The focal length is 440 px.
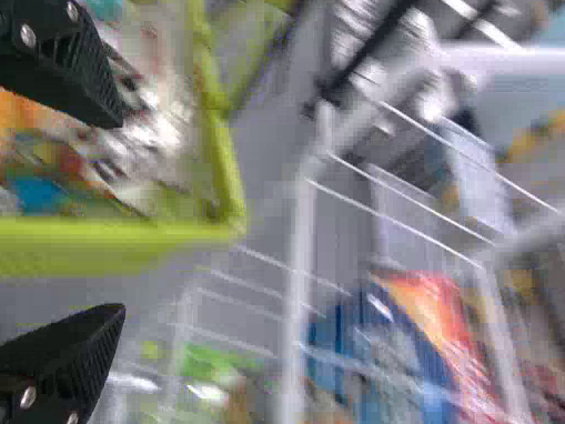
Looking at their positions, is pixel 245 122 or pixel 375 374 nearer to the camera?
pixel 375 374

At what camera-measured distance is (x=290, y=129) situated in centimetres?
207.8

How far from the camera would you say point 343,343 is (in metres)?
0.450

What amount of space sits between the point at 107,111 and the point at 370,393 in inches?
14.52

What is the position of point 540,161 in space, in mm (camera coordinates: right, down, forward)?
(1045, -206, 1754)

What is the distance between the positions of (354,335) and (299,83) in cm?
205.7

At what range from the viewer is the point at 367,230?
78.38 inches

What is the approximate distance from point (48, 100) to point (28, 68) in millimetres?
21

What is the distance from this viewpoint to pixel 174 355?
1.838ft

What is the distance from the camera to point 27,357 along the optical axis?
4.79 inches

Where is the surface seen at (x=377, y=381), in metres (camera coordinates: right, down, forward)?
(0.092, 0.164, 0.419)

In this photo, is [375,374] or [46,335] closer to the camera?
[46,335]

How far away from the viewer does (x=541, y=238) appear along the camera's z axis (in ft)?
1.521

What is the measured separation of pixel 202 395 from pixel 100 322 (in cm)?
66.6

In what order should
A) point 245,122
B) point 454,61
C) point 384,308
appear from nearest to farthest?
point 454,61 → point 384,308 → point 245,122

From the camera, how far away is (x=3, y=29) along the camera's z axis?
0.101m

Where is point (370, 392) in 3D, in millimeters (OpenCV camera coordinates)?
(84, 174, 417)

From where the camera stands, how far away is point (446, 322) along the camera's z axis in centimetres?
43.9

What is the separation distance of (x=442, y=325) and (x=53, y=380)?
39.4cm

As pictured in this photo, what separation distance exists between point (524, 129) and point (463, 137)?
0.268 metres

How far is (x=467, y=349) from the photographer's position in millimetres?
432

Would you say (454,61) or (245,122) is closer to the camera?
(454,61)

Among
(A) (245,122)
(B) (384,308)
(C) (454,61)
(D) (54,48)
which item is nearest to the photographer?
(D) (54,48)
